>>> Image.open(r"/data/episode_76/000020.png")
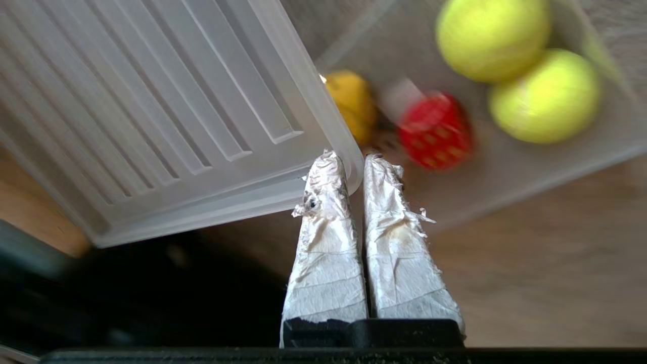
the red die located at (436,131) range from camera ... 26.1 centimetres
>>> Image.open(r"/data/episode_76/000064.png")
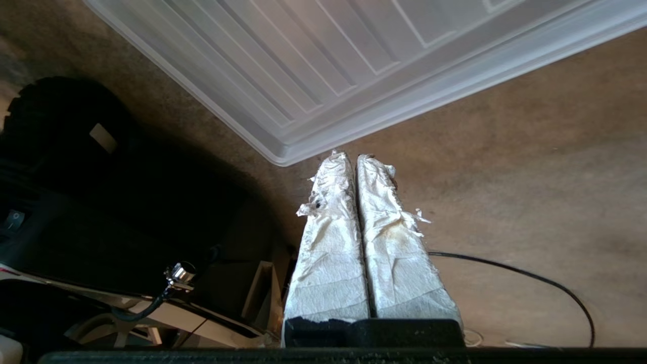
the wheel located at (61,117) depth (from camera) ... 39.0 centimetres
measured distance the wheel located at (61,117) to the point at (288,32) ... 34.5 centimetres
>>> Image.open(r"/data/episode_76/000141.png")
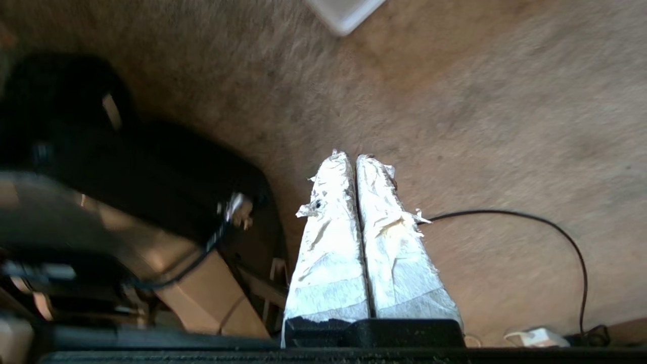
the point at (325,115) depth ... 46.3 centimetres
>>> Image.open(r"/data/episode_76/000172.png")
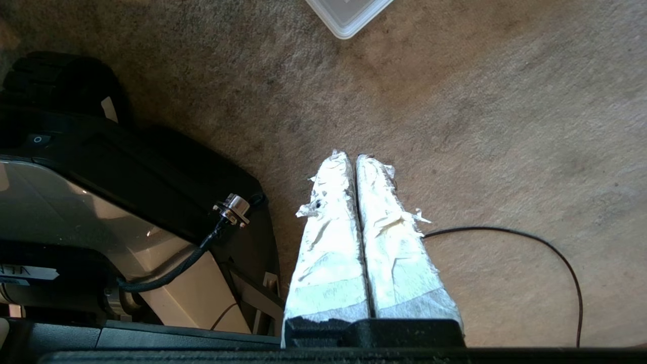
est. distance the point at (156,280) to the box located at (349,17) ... 31.5 centimetres
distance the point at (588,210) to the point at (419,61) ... 41.7 centimetres
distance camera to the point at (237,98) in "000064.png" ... 25.6 centimetres
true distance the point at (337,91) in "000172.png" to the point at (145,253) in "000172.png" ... 29.8 centimetres
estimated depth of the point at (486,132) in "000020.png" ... 27.5 centimetres
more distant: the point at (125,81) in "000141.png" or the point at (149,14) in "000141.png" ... The point at (125,81) in "000141.png"
